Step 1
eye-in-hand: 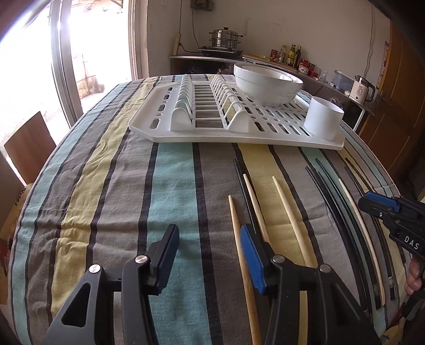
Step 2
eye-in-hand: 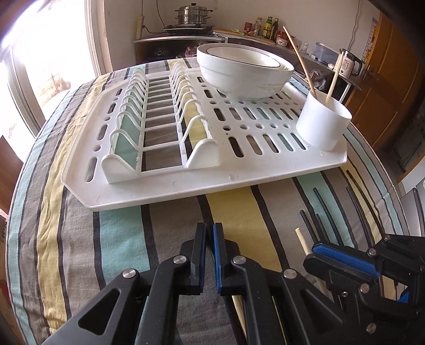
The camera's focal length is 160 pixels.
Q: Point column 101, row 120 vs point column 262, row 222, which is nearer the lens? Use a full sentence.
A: Comparing point column 101, row 120 and point column 262, row 222, the smaller distance from the camera belongs to point column 262, row 222.
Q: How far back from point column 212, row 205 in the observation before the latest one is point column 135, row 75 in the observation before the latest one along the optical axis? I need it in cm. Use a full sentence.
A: Taking point column 212, row 205 in the observation before the latest one as the reference, point column 135, row 75 in the observation before the latest one is farther away by 87.5 cm.
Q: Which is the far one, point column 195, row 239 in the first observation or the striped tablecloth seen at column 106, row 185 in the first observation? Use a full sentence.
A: Comparing how far point column 195, row 239 in the first observation and the striped tablecloth seen at column 106, row 185 in the first observation are from the camera, the farther is the striped tablecloth seen at column 106, row 185 in the first observation.
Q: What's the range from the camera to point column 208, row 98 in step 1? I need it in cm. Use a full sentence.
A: Along the camera's viewing axis, point column 208, row 98 in step 1 is 30.0 cm out.
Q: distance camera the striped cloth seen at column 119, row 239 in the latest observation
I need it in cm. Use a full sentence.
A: The estimated depth of the striped cloth seen at column 119, row 239 in the latest observation from the camera is 11.8 cm.
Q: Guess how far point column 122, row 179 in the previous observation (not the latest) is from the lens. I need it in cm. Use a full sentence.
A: The camera sees point column 122, row 179 in the previous observation (not the latest) at a depth of 15.9 cm.
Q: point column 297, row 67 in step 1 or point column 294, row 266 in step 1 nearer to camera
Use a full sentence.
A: In the comparison between point column 297, row 67 in step 1 and point column 294, row 266 in step 1, the closer to the camera is point column 294, row 266 in step 1.
